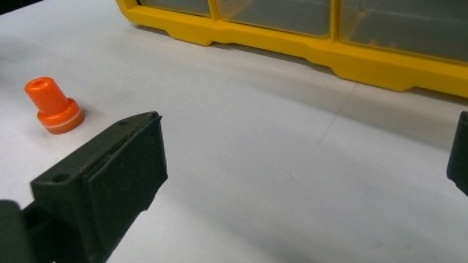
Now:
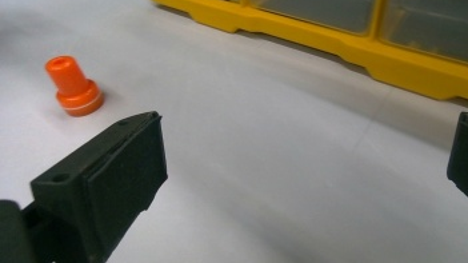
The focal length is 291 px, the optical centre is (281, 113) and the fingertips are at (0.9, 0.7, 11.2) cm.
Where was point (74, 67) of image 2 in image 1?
[53, 87]
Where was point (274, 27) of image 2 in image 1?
[244, 37]
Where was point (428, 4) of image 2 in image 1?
[387, 5]
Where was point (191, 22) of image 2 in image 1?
[168, 38]
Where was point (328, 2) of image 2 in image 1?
[291, 9]
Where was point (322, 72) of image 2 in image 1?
[290, 75]
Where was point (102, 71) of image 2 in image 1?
[81, 90]
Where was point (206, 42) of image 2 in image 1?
[182, 56]
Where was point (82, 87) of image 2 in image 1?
[62, 105]
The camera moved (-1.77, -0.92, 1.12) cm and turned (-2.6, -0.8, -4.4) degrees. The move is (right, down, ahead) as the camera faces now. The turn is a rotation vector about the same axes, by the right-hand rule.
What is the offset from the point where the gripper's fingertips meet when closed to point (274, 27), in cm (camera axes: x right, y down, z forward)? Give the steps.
Same point in image 1: (244, 37)
Lens distortion: small
Without the rotation = (244, 37) rotated by (2.6, 0.8, 4.4) degrees = (254, 20)
Parallax in x = 254 − 274 = -20 px
Pixels from centre = 254 − 281 = -27 px
Depth = (focal length × move right − pixels from centre × move ahead) / parallax = (291 × (-1.77) − (-27) × 1.12) / (-20) = (-515.07 − (-30.24)) / (-20) = -484.83 / (-20) = 24.2 cm
Right of the camera = (x − centre x) × depth / focal length = (274 − 281) × 24.2 / 291 = -0.6 cm
Down from the camera = (y − centre y) × depth / focal length = (27 − 113) × 24.2 / 291 = -7.2 cm
From the fingertips = (right, down, depth) − fingertips = (-0.6, -7.2, 24.2) − (0.9, 0.7, 11.2) = (-1.5, -7.9, 13.0) cm
Would closing now pinch that exact spot? no
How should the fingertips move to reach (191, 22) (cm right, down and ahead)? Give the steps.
Same point in image 1: (168, 38)
Lens distortion: small
Without the rotation = (168, 38) rotated by (2.6, 0.8, 4.4) degrees = (178, 16)
Parallax in x = 178 − 191 = -13 px
Pixels from centre = 178 − 281 = -103 px
Depth = (focal length × move right − pixels from centre × move ahead) / parallax = (291 × (-1.77) − (-103) × 1.12) / (-13) = (-515.07 − (-115.36)) / (-13) = -399.71 / (-13) = 30.7 cm
Right of the camera ≈ -9.7 cm
Down from the camera ≈ -9.7 cm
From the fingertips = (right, down, depth) − fingertips = (-9.7, -9.7, 30.7) − (0.9, 0.7, 11.2) = (-10.6, -10.4, 19.5) cm
Would closing now pinch that exact spot? no
